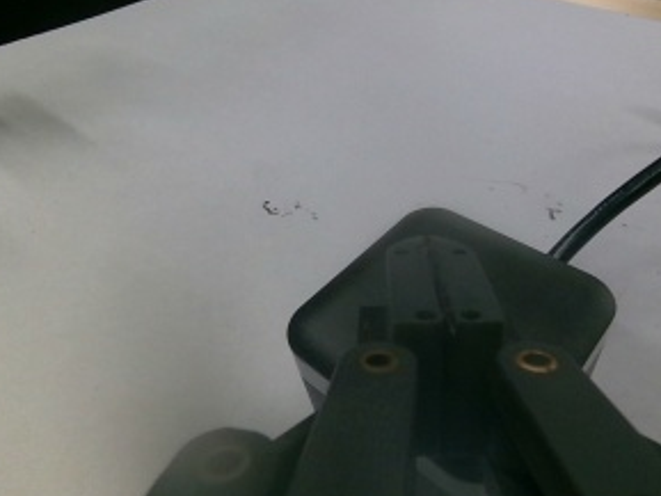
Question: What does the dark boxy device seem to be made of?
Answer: Its dark casing looks like plastic.

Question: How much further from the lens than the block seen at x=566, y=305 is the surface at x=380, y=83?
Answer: About 8.1 inches.

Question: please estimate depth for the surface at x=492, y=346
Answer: About 3.0 inches.

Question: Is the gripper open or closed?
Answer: Closed, or nearly so.

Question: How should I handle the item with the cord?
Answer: Hold it by its body and avoid pulling on the cord.

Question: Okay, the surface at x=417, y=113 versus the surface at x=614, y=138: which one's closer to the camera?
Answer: The surface at x=614, y=138.

